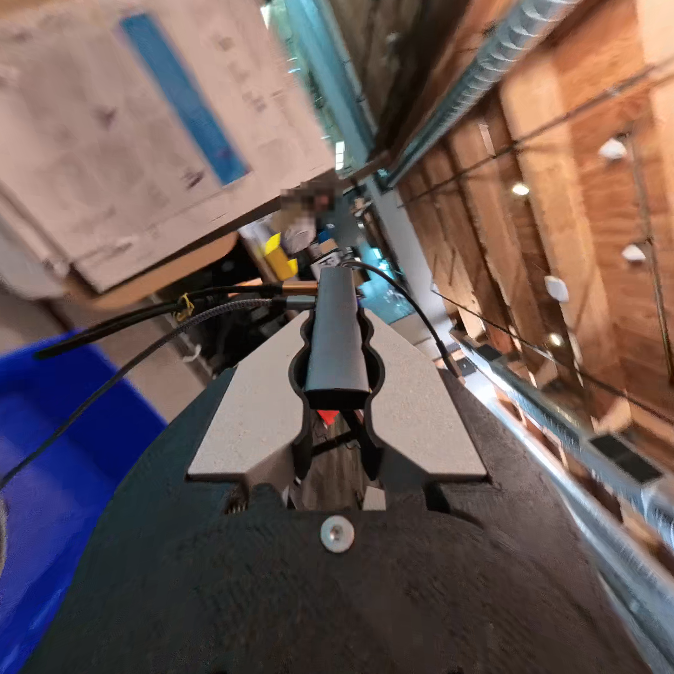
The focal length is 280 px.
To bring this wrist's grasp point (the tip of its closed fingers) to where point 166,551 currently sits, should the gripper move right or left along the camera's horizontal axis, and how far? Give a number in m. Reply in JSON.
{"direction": "left", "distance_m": 0.029}

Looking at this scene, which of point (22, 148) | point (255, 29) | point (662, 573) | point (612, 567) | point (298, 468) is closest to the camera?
point (298, 468)

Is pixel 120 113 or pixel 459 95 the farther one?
pixel 459 95

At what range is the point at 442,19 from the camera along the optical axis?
2511 millimetres

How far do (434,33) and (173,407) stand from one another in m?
3.924

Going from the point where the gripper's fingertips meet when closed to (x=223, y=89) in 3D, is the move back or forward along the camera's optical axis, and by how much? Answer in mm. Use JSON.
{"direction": "forward", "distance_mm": 258}

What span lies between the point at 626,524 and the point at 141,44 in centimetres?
677.7

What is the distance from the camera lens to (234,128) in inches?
16.58

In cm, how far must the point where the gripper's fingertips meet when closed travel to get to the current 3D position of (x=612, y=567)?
673.3

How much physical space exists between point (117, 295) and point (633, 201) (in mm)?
3547

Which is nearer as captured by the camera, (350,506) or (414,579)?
(414,579)

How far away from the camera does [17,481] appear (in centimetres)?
30.0

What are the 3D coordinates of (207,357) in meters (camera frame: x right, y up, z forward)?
(-0.892, -0.139, 1.949)

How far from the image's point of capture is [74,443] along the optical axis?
364mm

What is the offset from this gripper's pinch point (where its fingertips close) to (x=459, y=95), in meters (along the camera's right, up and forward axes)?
(1.088, 2.127, 2.356)

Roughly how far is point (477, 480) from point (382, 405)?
0.028 m

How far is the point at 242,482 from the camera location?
0.205 feet

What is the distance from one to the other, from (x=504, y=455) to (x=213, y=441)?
7.0 cm

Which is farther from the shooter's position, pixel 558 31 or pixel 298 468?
pixel 558 31

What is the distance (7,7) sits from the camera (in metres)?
0.308

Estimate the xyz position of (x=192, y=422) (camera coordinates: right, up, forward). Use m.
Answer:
(-0.038, -0.022, 0.075)

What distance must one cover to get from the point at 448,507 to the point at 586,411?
561.8 centimetres

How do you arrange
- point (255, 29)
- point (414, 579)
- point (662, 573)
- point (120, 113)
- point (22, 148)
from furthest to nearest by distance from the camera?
1. point (662, 573)
2. point (255, 29)
3. point (120, 113)
4. point (22, 148)
5. point (414, 579)

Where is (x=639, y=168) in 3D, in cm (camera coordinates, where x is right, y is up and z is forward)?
(230.2, 128.0, 215.0)

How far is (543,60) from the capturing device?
241.2cm

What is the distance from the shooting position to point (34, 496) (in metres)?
0.307

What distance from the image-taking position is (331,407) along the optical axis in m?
0.091
